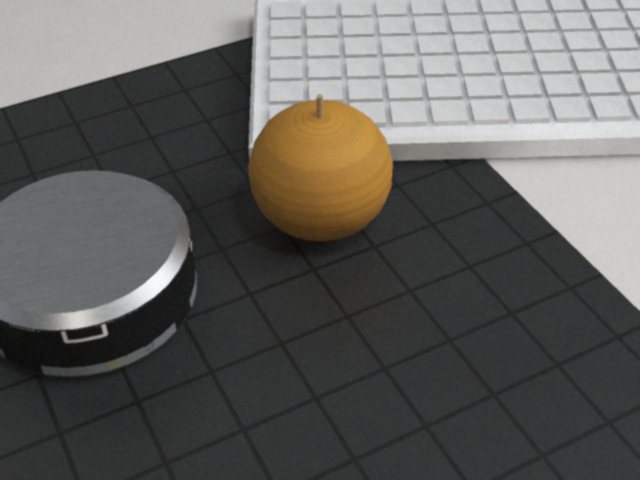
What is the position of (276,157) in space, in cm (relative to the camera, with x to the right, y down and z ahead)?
(-1.7, -3.2, 36.1)

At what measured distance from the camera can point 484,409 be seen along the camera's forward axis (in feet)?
1.086

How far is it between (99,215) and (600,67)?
256 millimetres

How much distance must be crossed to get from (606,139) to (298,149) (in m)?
0.155

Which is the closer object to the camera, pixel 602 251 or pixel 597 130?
pixel 602 251

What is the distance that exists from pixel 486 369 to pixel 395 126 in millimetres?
133

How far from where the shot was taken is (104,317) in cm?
32.2

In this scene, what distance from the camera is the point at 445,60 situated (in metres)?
0.461

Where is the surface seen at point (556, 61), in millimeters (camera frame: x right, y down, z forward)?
(118, -89, 459)

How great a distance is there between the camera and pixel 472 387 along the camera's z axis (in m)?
0.338

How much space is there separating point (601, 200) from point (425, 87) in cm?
10.1

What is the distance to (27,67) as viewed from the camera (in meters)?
0.491

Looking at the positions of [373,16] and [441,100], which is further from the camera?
[373,16]

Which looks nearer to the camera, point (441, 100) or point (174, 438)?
point (174, 438)

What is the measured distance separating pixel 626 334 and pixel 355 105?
16.3 centimetres

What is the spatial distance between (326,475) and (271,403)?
0.036 m

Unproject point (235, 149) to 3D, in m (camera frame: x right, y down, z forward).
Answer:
(-0.040, -0.043, 0.439)

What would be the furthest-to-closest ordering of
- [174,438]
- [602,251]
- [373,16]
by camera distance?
[373,16], [602,251], [174,438]

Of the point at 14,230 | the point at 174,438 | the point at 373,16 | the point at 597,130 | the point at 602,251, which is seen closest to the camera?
the point at 174,438

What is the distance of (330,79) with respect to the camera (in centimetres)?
45.3

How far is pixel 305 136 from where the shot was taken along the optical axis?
359mm

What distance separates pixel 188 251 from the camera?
0.349 meters

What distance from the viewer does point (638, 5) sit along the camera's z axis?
49.6cm
